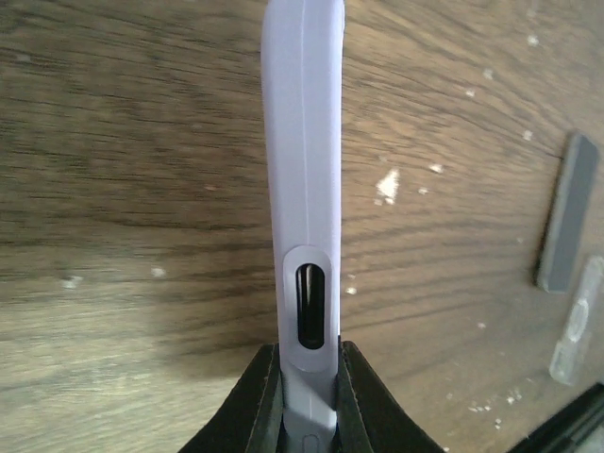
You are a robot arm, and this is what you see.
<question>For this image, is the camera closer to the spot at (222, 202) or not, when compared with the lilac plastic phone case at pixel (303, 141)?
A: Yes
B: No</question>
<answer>B</answer>
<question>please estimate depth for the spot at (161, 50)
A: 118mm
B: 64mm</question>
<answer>A</answer>
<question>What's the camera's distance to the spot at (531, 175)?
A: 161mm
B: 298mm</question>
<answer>B</answer>
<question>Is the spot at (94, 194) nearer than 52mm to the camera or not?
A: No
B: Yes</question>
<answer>A</answer>
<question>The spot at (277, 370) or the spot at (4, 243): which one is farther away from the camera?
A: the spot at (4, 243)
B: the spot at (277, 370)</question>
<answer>A</answer>
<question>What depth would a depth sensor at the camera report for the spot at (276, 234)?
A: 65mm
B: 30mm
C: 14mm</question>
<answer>A</answer>
